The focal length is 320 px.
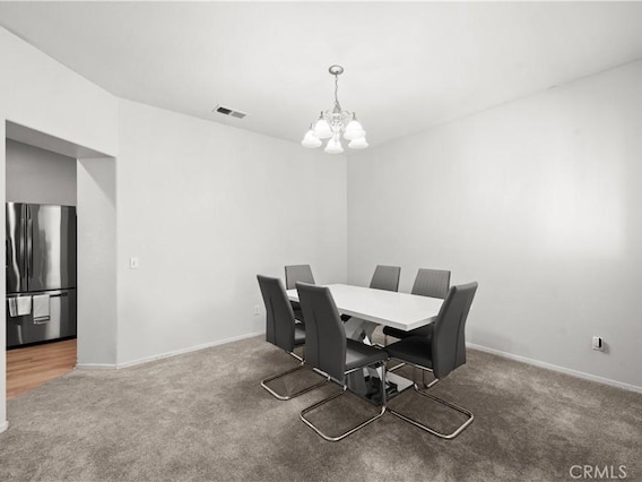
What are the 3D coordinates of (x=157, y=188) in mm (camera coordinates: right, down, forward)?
(-1873, -604, 3752)

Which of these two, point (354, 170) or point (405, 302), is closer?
point (405, 302)

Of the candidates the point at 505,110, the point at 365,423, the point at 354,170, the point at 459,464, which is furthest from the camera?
the point at 354,170

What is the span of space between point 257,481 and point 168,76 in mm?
3288

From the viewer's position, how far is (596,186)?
2.94 meters

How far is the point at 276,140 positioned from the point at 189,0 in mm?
2777

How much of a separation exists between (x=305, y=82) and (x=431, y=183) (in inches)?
87.2

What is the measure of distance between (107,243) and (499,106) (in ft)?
15.0

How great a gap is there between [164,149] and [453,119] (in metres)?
3.56

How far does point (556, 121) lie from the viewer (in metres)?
3.19

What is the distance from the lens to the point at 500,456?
192 cm

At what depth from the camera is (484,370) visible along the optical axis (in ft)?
10.5

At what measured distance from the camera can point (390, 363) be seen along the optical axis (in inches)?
135

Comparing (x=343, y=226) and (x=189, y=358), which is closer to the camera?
(x=189, y=358)

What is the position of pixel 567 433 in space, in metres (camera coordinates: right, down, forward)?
(1.66, 1.30, 2.12)

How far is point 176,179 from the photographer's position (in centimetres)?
389

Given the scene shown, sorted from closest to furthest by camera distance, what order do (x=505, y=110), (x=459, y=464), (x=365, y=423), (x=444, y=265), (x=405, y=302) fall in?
1. (x=459, y=464)
2. (x=365, y=423)
3. (x=405, y=302)
4. (x=505, y=110)
5. (x=444, y=265)

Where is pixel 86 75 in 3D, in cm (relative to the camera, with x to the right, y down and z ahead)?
(-215, -152, 301)

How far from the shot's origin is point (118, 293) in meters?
3.48

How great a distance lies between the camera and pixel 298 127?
4.34 meters

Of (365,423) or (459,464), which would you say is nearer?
(459,464)

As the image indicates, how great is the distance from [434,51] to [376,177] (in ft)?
8.60

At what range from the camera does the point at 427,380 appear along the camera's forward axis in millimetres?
2972
